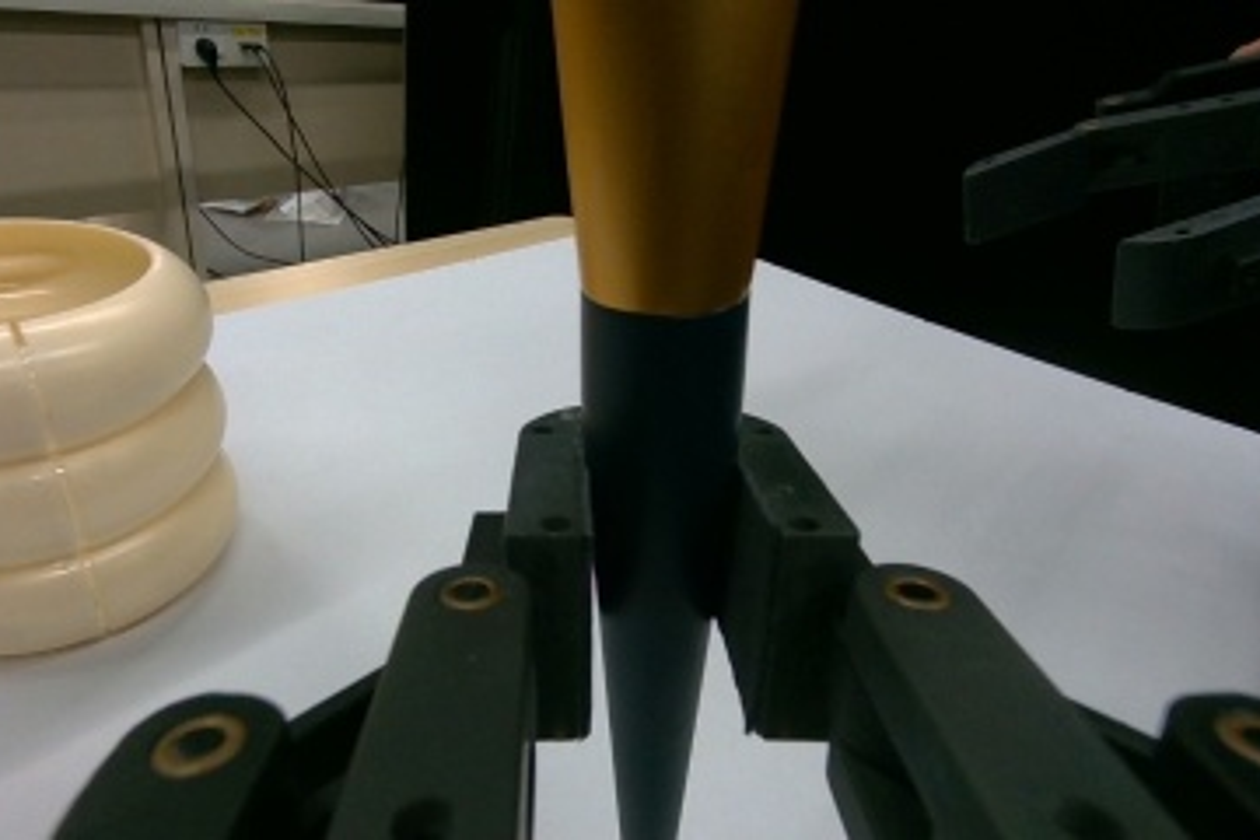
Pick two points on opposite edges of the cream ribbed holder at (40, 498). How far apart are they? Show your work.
Real span: about 12.6 cm
Opposite edges: (40, 222), (40, 649)
Span in pixels = 649 - 222 = 427 px
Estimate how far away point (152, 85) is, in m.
1.282
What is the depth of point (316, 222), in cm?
168.1
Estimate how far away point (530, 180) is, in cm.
136.7
